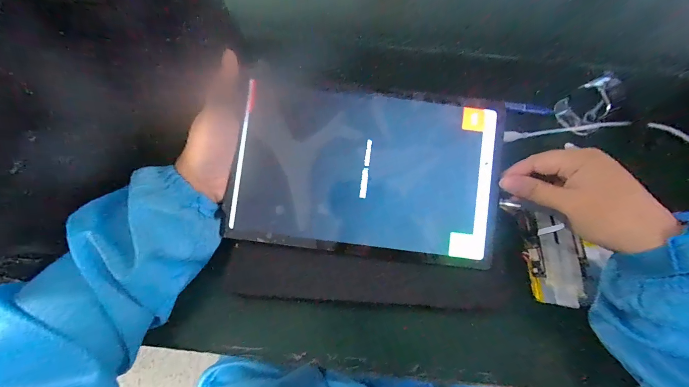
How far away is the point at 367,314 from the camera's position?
0.255 m

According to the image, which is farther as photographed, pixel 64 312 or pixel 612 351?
pixel 612 351

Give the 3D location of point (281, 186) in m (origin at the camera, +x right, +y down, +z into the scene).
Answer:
(-0.056, -0.007, 0.261)

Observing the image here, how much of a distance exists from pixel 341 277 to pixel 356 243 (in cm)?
3.3

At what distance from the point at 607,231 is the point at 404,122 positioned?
187 mm

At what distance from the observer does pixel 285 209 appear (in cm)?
25.9

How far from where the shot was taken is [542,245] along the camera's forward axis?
0.936 feet

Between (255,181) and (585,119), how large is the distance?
1.318 feet

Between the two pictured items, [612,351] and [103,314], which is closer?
[103,314]

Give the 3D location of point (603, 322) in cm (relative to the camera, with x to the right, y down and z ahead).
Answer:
(21.0, 10.4, 23.7)

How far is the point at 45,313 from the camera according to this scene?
0.194m

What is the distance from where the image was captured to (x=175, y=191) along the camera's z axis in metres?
0.232

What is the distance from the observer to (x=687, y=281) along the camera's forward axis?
0.194m

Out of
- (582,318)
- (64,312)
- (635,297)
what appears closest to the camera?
(64,312)

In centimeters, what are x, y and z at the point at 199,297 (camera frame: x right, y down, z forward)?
(-12.8, 9.1, 25.7)

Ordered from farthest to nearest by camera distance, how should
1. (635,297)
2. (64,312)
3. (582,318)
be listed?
(582,318)
(635,297)
(64,312)

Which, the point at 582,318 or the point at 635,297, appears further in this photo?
the point at 582,318

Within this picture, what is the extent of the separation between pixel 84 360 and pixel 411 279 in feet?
0.805

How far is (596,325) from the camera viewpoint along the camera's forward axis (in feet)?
0.792

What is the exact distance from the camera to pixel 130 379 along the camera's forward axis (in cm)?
86.8

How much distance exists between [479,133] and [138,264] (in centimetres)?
29.3

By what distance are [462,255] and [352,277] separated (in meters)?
0.099

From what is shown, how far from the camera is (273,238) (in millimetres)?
257
